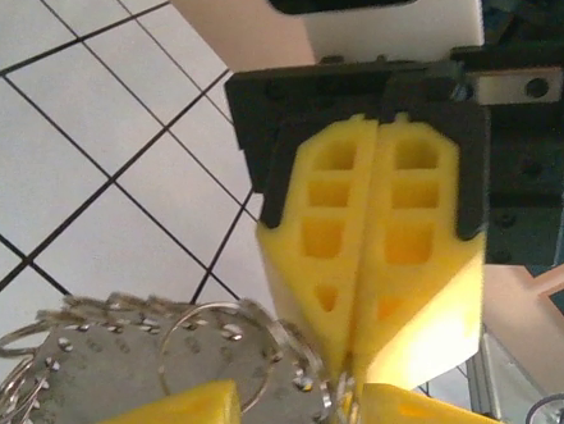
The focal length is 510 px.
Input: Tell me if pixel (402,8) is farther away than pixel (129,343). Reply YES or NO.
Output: YES
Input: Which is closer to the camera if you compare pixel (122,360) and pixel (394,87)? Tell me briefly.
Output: Measured from the camera, the closer of pixel (122,360) and pixel (394,87) is pixel (122,360).
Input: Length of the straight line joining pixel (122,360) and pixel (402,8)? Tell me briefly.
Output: The vector from pixel (122,360) to pixel (402,8) has a length of 11.6 centimeters.
